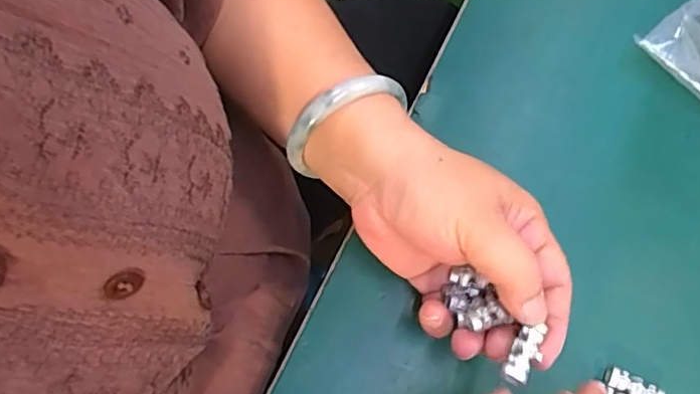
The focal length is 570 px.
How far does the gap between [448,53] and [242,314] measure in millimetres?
196

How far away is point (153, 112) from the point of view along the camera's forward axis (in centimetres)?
20.2

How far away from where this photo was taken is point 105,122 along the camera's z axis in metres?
0.184

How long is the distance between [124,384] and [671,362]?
0.268 metres

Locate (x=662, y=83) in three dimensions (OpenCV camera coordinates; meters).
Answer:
(0.191, -0.069, 0.342)

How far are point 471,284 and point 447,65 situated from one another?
5.62 inches

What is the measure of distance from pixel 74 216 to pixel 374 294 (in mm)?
171

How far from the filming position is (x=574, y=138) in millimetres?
334

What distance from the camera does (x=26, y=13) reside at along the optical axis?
170mm

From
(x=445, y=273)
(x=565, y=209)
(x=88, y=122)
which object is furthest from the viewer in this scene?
(x=565, y=209)

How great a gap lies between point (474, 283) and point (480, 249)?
0.130 ft

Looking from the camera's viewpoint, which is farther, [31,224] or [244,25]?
[244,25]

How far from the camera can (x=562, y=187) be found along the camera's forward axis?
32.7cm

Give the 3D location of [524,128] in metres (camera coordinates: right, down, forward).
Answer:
(0.104, -0.041, 0.336)

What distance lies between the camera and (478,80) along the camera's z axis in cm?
34.4

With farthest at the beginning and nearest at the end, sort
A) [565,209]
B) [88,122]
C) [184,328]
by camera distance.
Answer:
[565,209]
[184,328]
[88,122]

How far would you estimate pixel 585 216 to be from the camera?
321mm

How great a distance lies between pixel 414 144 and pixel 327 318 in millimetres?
110

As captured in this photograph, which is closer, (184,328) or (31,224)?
(31,224)

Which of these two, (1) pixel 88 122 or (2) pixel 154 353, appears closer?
(1) pixel 88 122

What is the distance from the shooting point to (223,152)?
9.58 inches

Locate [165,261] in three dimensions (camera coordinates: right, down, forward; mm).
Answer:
(-65, 23, 202)

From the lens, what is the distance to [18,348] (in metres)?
0.180
